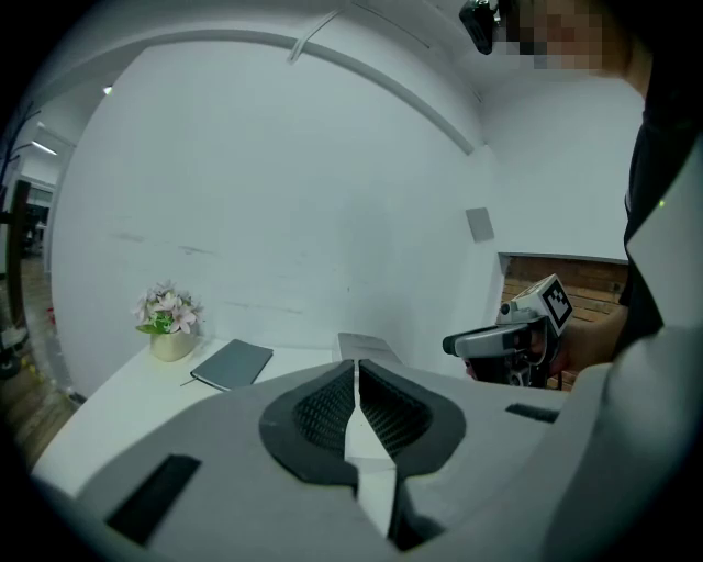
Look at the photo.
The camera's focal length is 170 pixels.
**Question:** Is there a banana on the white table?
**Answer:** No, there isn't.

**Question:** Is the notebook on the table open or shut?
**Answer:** Shut.

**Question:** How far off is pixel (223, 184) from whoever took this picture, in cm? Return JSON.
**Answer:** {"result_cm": 42.8}

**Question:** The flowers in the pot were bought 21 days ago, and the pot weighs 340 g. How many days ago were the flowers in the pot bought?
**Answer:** The flowers were bought 21 days ago.

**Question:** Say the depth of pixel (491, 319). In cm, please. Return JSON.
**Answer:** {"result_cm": 91.6}

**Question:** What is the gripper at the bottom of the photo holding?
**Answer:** The gripper isn't holding anything.

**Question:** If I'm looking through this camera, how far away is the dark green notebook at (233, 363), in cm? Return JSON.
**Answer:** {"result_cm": 37.4}

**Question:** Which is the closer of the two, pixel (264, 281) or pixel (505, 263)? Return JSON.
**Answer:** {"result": "pixel (264, 281)"}

